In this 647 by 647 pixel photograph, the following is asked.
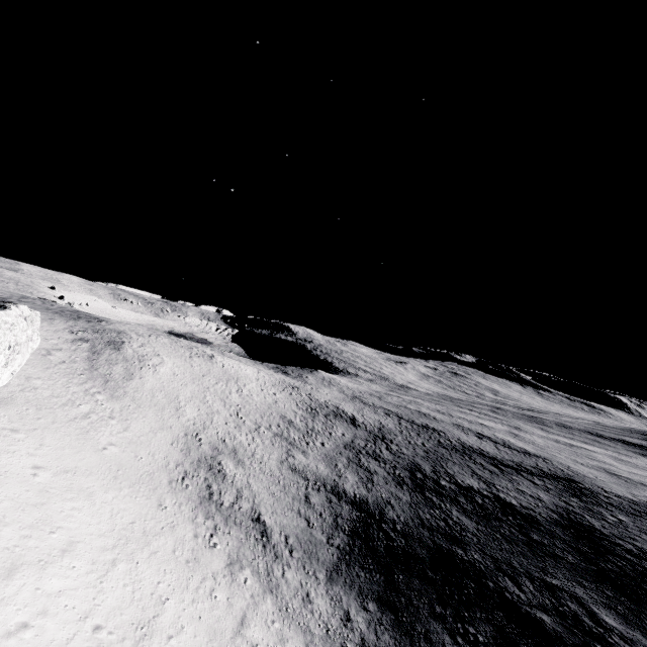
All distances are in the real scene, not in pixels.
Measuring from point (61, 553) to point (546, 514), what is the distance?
5793cm

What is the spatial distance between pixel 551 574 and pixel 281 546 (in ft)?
96.6

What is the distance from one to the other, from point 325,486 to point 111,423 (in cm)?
2846

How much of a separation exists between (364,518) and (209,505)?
19255mm

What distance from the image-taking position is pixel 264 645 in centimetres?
2219

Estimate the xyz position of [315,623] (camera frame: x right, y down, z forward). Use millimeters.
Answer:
(-613, 24250, 26172)

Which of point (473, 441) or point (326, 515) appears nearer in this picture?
point (326, 515)

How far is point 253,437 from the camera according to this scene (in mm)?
51188

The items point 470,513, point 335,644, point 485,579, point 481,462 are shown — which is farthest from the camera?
point 481,462

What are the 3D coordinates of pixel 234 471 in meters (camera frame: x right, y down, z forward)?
(-11.48, 19.00, 41.50)

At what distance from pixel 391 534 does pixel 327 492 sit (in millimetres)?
9601

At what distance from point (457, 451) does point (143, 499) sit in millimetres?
59729

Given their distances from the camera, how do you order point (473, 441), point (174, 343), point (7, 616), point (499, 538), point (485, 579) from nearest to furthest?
1. point (7, 616)
2. point (485, 579)
3. point (499, 538)
4. point (174, 343)
5. point (473, 441)

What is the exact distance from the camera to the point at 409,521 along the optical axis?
42.0 m

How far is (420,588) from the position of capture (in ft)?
104

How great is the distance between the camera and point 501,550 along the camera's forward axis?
38.3 m

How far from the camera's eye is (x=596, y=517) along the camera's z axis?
1900 inches

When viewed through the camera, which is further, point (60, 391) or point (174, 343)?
point (174, 343)

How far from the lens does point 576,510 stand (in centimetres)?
4981

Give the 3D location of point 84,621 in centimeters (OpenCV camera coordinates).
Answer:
(-1268, 1579, 1716)

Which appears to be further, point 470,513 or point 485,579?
point 470,513

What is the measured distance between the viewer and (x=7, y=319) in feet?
103

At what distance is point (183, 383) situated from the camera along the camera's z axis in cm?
5506
